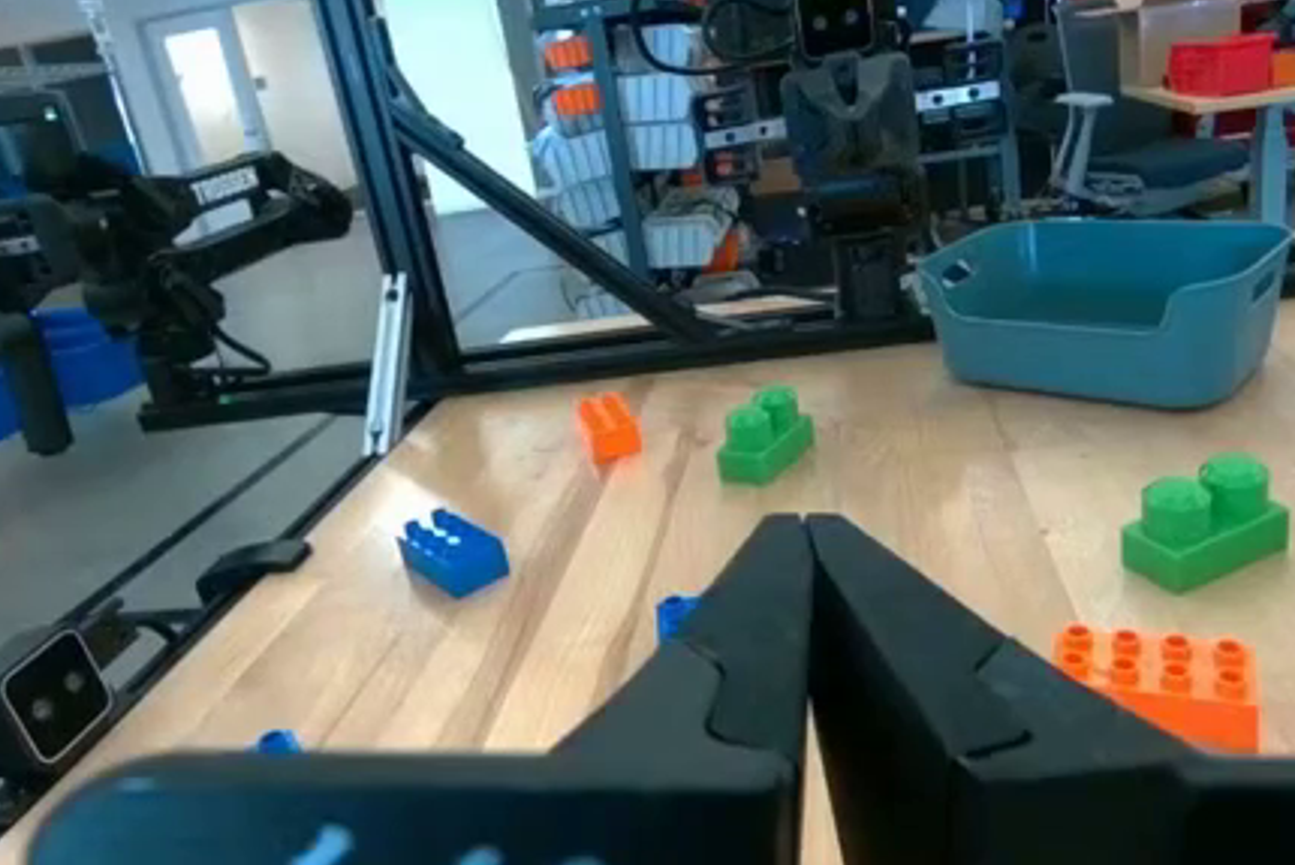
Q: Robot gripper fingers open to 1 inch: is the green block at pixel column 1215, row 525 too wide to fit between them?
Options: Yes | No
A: Yes
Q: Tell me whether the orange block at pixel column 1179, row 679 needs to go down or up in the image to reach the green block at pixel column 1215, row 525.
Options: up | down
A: up
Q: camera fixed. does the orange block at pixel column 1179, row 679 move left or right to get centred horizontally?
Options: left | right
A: left
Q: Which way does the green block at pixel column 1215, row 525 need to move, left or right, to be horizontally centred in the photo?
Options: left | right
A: left
